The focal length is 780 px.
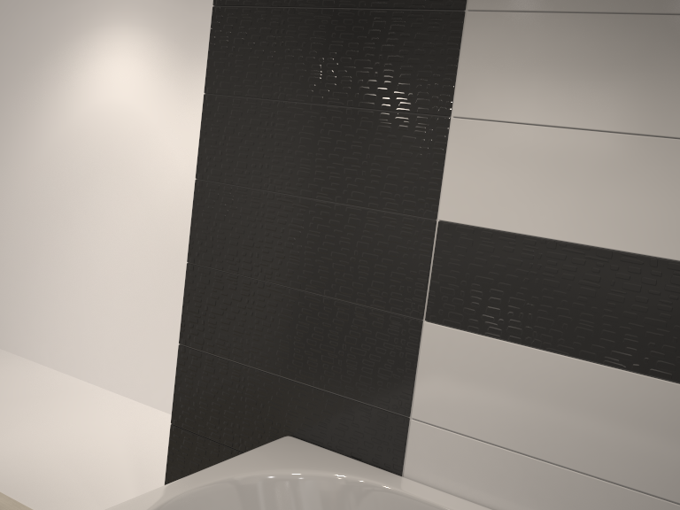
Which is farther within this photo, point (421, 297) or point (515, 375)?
point (421, 297)

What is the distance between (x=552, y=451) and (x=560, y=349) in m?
0.26

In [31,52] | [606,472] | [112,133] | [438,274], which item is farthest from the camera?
[31,52]

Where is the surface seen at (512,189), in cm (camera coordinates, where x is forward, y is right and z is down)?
(200, 44, -17)

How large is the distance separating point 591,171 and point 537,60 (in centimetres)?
31

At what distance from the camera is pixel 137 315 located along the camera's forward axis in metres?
4.49

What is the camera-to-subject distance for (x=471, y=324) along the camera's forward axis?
2.08m

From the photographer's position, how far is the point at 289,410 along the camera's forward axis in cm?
243

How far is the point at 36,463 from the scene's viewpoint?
3.60m

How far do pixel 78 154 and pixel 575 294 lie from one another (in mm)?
3569

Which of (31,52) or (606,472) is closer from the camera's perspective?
(606,472)

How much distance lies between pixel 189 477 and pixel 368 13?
4.44 ft

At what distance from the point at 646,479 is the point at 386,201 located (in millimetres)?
976

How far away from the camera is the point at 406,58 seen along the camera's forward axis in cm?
215

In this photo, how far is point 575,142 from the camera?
191 cm

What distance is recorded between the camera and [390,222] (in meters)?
2.20

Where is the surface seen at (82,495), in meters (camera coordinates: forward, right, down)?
(3.35, -1.08, 1.01)

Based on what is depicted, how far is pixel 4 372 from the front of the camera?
4.76m

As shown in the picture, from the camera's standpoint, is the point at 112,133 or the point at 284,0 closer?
the point at 284,0

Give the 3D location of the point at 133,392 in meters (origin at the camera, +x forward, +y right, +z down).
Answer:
(4.54, -1.18, 0.79)

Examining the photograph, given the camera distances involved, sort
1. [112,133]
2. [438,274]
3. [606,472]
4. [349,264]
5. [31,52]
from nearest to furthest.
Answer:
[606,472] < [438,274] < [349,264] < [112,133] < [31,52]

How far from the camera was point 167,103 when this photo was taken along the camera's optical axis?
14.1 ft

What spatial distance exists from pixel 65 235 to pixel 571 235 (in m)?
3.63
